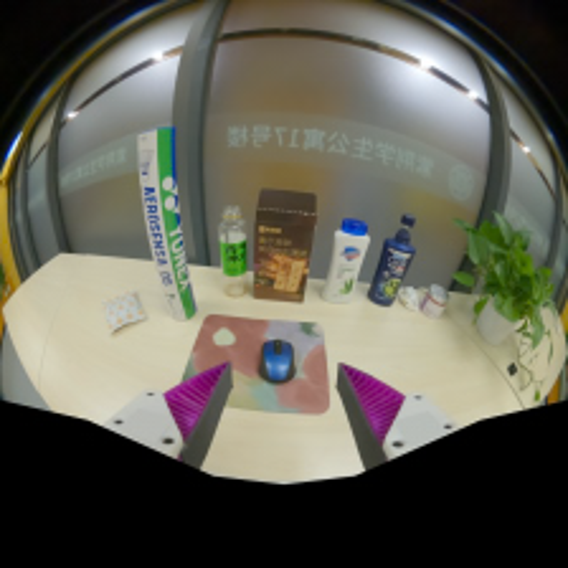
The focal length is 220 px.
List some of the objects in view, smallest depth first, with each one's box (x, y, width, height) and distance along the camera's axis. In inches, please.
- shuttlecock tube: [137, 127, 58, 195], 9.3 in
- blue computer mouse: [259, 340, 38, 43], 14.2 in
- brown cardboard box: [254, 190, 63, 112], 16.0 in
- small patterned packet: [101, 292, 46, 40], 16.2 in
- colorful mouse pad: [183, 314, 147, 99], 16.5 in
- clear plastic bottle: [218, 205, 28, 92], 17.0 in
- white bottle with blue cap: [322, 218, 48, 86], 17.1 in
- dark blue bottle: [368, 216, 48, 91], 17.6 in
- small white jar: [421, 284, 28, 36], 18.9 in

